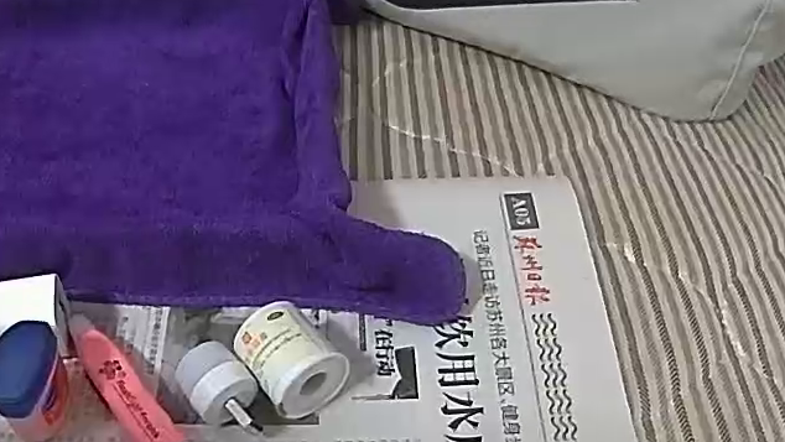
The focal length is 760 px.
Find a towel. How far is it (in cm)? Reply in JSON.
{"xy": [125, 136], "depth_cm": 36.8}
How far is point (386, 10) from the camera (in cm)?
42.2
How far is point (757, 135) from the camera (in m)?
0.374
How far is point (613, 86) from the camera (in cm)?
38.2
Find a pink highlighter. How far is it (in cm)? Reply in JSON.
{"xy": [152, 432], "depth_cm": 25.3}
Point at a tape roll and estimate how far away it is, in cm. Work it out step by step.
Pixel: (276, 343)
Edge pixels: (248, 318), (329, 402)
Apparent size = √((329 − 248)² + (402 − 318)²) = 117 px
Physical size ≈ 4.1 cm
Distance = focal length × physical size ÷ apparent size = 760 × 4.1 ÷ 117 = 26.6 cm
